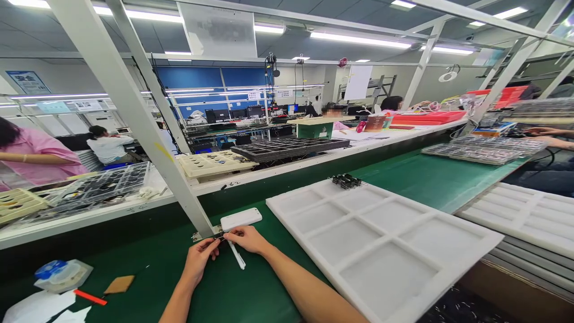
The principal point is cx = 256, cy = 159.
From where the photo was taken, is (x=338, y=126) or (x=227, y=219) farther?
(x=338, y=126)

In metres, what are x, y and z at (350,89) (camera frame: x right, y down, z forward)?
(0.683, -0.681, 1.023)

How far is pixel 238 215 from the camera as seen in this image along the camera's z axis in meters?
0.540

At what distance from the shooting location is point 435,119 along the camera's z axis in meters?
1.073

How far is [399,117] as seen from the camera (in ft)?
3.647

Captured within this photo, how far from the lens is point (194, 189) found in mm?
426

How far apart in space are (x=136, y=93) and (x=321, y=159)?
62.4 centimetres

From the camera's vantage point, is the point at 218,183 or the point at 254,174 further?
the point at 254,174

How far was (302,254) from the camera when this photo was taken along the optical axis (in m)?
0.390

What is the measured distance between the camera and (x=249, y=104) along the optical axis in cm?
344.6

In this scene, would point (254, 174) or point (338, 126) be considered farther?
point (338, 126)

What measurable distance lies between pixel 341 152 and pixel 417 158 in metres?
0.873

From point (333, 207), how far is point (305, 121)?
565 mm

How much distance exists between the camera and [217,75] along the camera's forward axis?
14.478 ft

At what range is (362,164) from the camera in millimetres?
1696

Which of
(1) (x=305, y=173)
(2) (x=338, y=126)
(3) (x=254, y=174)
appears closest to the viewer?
(3) (x=254, y=174)

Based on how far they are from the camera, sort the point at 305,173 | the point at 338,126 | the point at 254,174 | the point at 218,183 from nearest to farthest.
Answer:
the point at 218,183, the point at 254,174, the point at 305,173, the point at 338,126

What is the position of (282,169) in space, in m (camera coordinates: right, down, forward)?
(0.100, 0.052, 0.538)

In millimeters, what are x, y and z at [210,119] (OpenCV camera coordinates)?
(-1169, -1343, 3558)

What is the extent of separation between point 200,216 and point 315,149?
0.493 meters

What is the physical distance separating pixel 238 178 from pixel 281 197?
0.254 meters

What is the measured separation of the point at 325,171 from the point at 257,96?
307.8 cm

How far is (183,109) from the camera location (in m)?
3.378
